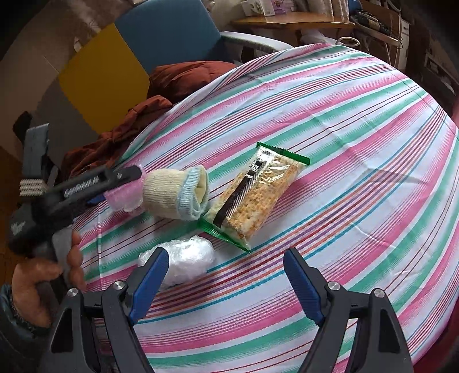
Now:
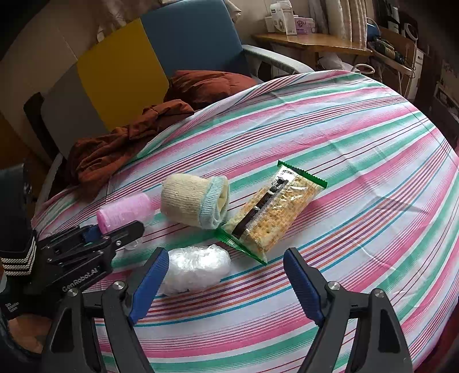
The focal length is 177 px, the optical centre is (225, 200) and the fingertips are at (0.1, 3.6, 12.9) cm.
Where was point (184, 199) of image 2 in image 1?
[162, 194]
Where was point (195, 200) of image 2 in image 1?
[173, 193]
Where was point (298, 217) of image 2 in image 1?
[281, 199]
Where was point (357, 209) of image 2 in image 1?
[347, 185]
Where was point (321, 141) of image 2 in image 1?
[302, 117]
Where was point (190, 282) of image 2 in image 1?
[176, 275]
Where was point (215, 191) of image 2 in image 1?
[191, 182]
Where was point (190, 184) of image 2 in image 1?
[167, 178]
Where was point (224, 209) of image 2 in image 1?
[205, 199]
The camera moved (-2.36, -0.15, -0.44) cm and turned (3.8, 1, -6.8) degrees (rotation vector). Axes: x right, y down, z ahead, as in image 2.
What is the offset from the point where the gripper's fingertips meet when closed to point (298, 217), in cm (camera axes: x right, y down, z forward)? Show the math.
Match in image 1: (281, 199)
Lens distortion: too large to triangulate
Depth ≈ 17.1 cm
Right of the camera ≈ 7.5 cm
Down from the camera ≈ 1.8 cm
From the fingertips = (right, down, depth) - fingertips = (7.5, 1.8, 17.1) - (0.1, 3.6, 12.9) = (7.4, -1.8, 4.2) cm
Would the fingertips close on that exact spot? no
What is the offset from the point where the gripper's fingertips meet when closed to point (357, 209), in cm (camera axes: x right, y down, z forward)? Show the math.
Match in image 1: (347, 185)
Lens distortion: too large to triangulate
Depth ≈ 15.4 cm
Right of the camera ≈ 14.4 cm
Down from the camera ≈ 1.0 cm
From the fingertips = (right, down, depth) - fingertips = (14.4, 1.0, 15.4) - (0.1, 3.6, 12.9) = (14.3, -2.6, 2.5) cm
Would the fingertips close on that exact spot? no
